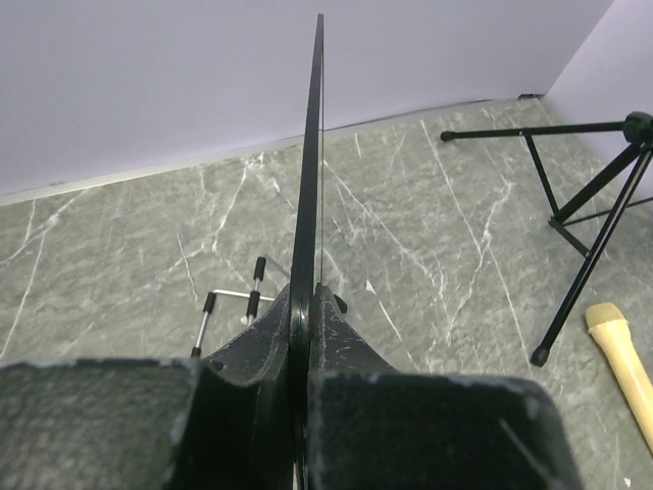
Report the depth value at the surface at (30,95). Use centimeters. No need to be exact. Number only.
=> 47
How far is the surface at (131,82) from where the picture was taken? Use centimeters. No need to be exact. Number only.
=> 51
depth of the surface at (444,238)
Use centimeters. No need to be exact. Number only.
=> 63
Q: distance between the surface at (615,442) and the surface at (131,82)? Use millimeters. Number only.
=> 766
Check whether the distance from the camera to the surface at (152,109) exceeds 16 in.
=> Yes.
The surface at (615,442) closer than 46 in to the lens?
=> Yes.
